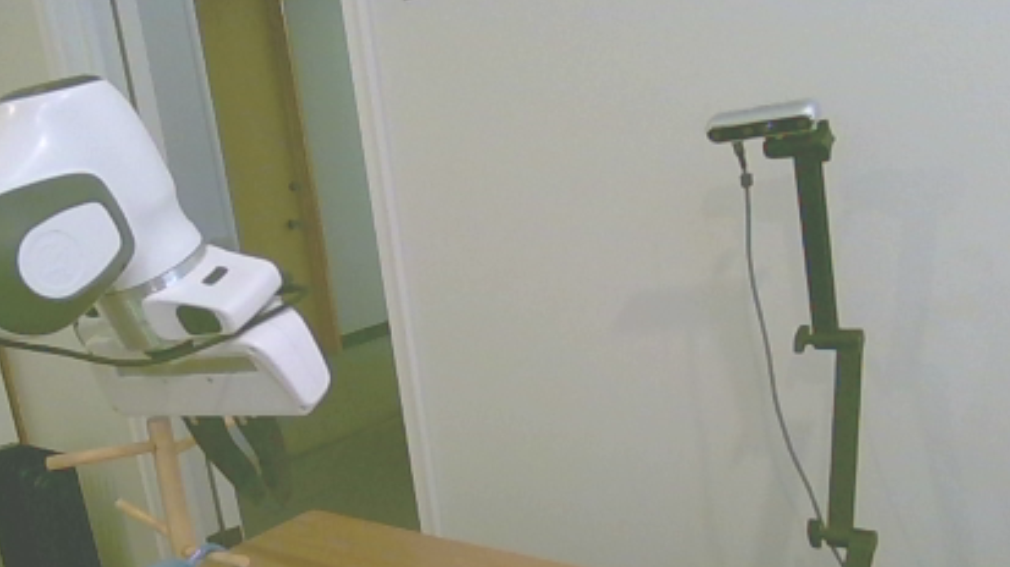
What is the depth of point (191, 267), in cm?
65.7
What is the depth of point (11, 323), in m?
0.560
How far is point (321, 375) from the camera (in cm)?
68.8
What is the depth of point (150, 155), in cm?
62.8
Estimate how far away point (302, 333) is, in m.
0.675
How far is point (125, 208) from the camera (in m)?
0.615
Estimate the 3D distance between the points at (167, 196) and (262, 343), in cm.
11.5
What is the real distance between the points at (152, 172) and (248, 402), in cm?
17.2
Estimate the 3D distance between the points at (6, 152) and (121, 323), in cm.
13.5
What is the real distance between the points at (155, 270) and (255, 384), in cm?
10.5
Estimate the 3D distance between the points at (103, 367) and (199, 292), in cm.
14.7
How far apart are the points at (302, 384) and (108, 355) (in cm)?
16.9
